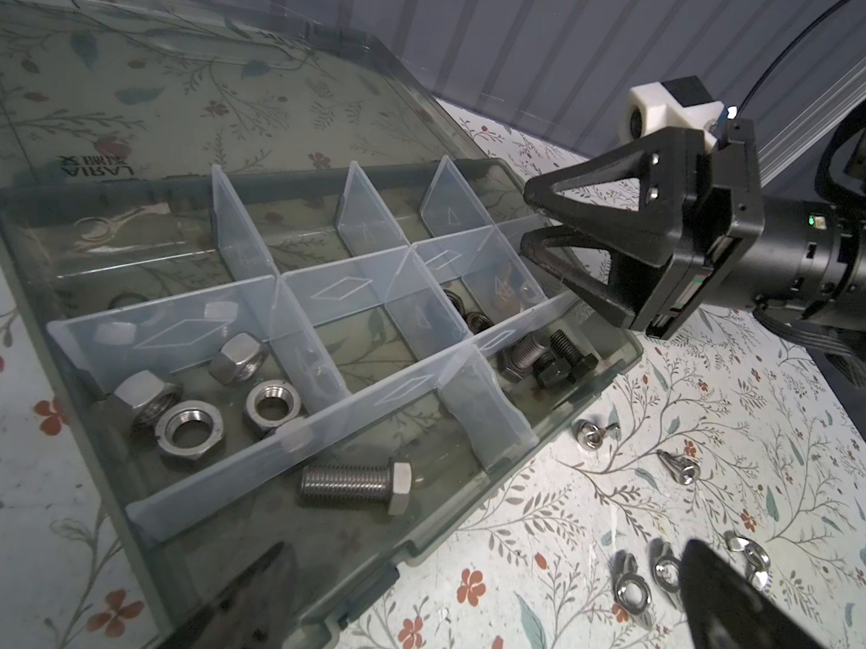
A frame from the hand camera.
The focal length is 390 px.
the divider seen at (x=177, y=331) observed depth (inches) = 6.3
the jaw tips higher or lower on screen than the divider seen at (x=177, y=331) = lower
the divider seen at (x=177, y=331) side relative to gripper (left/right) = left
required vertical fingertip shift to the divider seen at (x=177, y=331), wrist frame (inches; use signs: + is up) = +0.8
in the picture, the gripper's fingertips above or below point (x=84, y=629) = above
